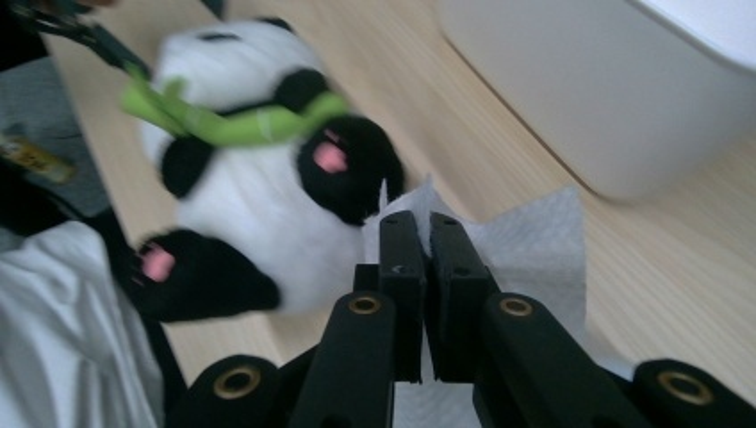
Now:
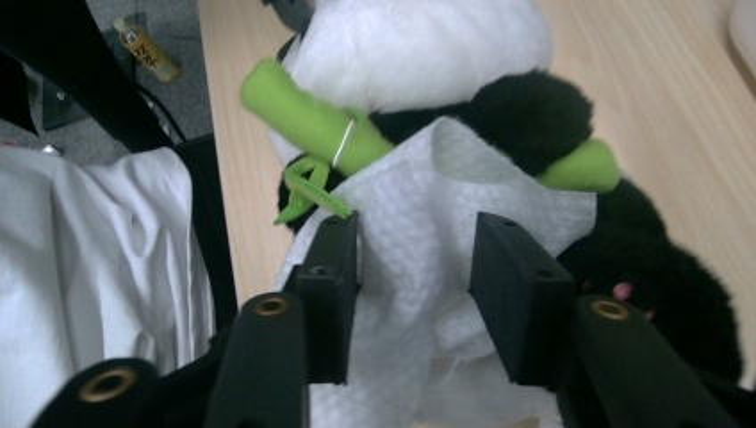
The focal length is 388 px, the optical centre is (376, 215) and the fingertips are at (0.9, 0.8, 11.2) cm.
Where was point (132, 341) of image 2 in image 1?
[76, 368]
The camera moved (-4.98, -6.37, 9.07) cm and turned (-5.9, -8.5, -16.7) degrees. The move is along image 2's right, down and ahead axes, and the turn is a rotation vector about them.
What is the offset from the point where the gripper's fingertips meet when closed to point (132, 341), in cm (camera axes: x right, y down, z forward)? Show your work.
In image 1: (76, 368)
Lens distortion: small
Corrected for the turn = (76, 368) rotated by (5.9, 8.5, 16.7) degrees = (143, 239)
Parallax in y = 239 - 341 = -102 px
Pixels from centre = 239 - 215 = 24 px
Depth = (focal length * move down - pixels from centre * move ahead) / parallax = (388 * (-6.37) - 24 * 9.07) / (-102) = (-2471.56 - 217.68) / (-102) = -2689.24 / (-102) = 26.4 cm
Right of the camera: about -16.8 cm
Down from the camera: about 8.7 cm
Offset = (right, down, depth) - fingertips = (-16.8, 8.7, 26.4) - (0.9, 0.8, 11.2) = (-17.7, 7.9, 15.2) cm
Would closing now pinch that exact spot? no
